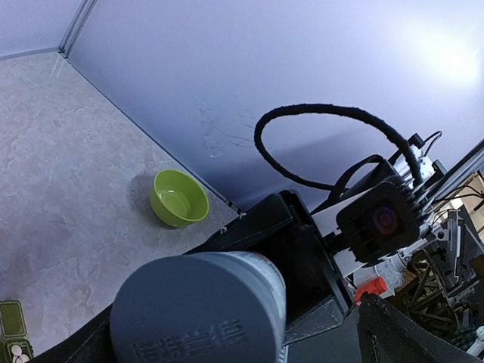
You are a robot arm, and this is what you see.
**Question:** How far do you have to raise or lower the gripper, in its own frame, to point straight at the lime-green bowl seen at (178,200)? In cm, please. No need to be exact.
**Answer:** Move the gripper 16 centimetres down.

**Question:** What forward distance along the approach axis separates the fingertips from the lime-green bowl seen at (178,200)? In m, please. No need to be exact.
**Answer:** Roughly 0.37 metres ahead of the tips.

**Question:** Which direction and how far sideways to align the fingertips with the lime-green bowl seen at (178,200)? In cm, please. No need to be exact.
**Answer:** 12 centimetres left, more or less.

